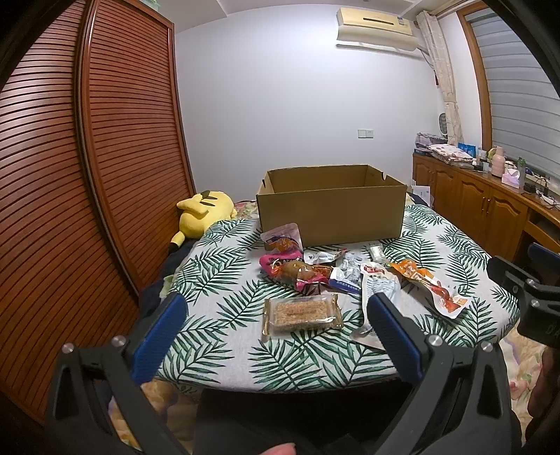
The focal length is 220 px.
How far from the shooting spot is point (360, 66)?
5.280 ft

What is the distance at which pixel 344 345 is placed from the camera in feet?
0.76

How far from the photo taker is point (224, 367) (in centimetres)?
21.6

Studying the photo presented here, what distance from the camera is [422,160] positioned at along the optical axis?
5.966ft

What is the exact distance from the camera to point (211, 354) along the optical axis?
235 millimetres

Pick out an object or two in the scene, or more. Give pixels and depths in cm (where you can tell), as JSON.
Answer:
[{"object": "clear-wrapped brown cake", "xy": [301, 313]}, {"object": "slatted wooden wardrobe", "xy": [88, 175]}, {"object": "leaf-print table", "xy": [224, 297], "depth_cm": 33.8}, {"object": "open cardboard box", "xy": [330, 213], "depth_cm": 41.2}, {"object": "pink packet", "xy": [297, 274], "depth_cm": 32.8}, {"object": "yellow plush toy", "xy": [204, 212], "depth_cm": 104.4}]

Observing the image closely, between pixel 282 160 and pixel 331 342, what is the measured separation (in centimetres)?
209.8

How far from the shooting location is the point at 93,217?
531 mm

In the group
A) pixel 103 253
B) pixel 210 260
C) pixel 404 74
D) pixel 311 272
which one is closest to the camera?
pixel 311 272

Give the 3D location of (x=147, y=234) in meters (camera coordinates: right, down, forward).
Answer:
(-0.566, 0.012, 0.806)

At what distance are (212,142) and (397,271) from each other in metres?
2.21

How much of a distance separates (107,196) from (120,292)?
359mm

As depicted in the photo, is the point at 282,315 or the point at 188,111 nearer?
the point at 282,315

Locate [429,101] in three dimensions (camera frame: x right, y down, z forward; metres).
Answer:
(1.736, -1.489, 1.654)

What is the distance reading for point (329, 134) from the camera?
1.99m

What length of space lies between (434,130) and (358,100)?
101.0 cm

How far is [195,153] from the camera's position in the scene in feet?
6.99

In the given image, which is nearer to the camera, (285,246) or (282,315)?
(282,315)
